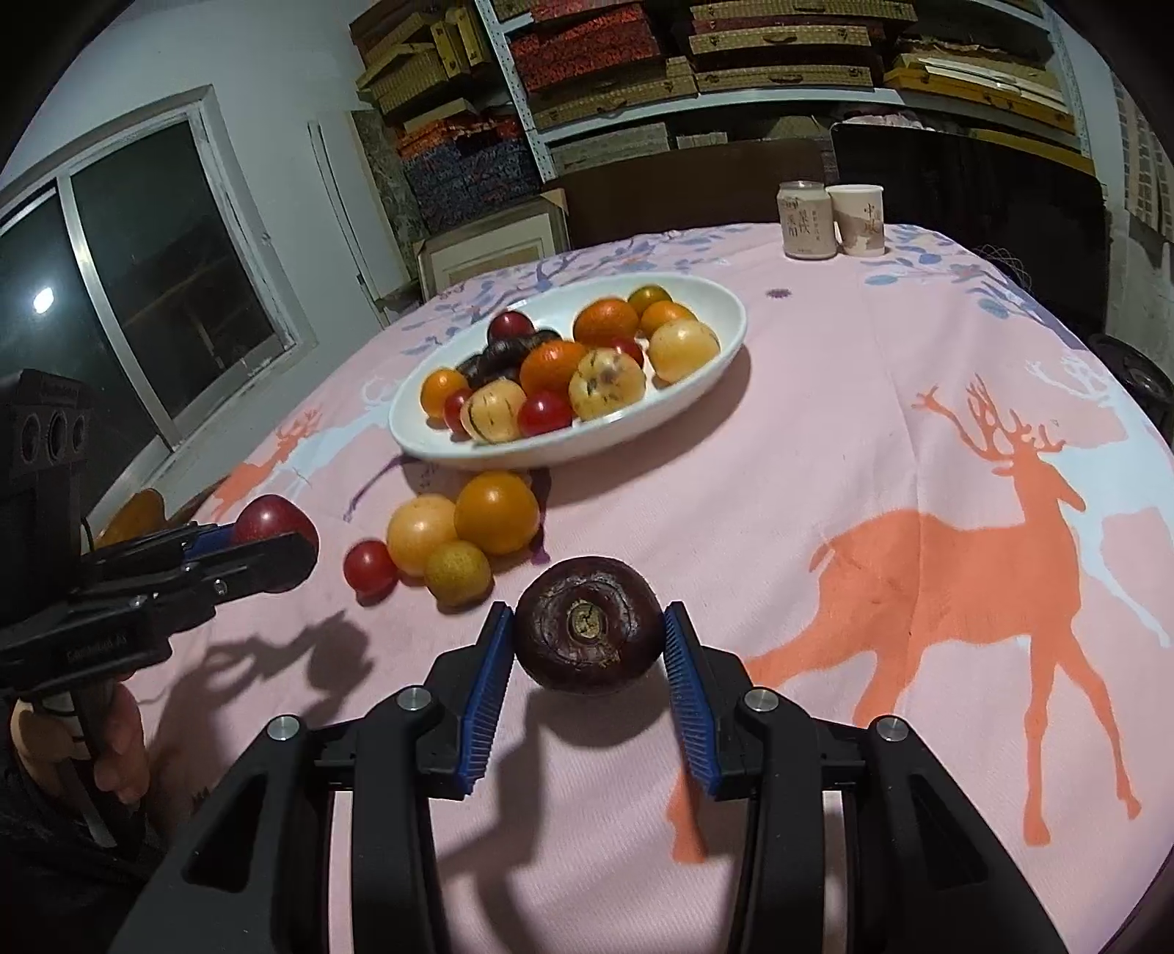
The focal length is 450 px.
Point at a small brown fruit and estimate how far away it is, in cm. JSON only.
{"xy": [458, 573], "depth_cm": 18.1}
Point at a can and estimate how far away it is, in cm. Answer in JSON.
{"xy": [805, 219], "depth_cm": 38.6}
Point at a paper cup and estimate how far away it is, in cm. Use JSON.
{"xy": [861, 219], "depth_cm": 36.5}
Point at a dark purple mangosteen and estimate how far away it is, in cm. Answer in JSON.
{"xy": [588, 624], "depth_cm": 11.3}
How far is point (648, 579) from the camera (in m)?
0.174
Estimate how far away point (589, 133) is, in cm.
109.7
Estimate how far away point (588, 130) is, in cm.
107.4
